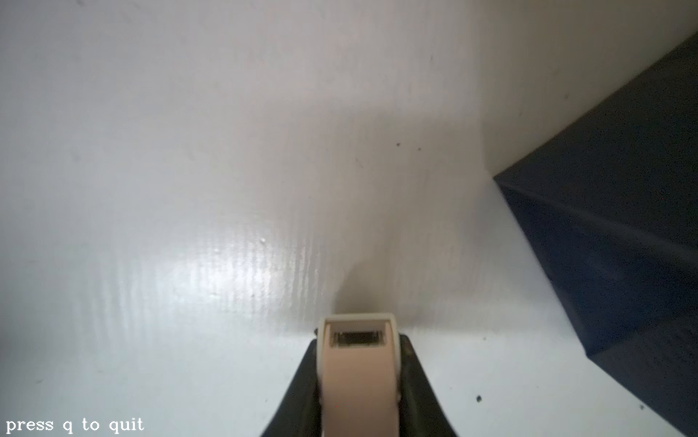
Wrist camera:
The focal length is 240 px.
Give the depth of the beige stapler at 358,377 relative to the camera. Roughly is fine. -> Roughly 7 centimetres
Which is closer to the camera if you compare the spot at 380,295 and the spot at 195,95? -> The spot at 195,95
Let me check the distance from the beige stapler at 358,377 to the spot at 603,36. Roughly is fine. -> Roughly 14 centimetres
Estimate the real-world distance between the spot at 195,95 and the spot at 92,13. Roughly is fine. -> Roughly 3 centimetres
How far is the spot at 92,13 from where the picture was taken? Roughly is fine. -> Roughly 8 centimetres
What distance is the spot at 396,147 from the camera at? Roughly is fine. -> Roughly 10 centimetres
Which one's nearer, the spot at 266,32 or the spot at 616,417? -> The spot at 266,32
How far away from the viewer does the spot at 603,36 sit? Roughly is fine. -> Roughly 9 centimetres
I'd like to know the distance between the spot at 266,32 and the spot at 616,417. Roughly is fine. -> Roughly 25 centimetres
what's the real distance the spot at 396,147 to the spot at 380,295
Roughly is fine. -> Roughly 6 centimetres
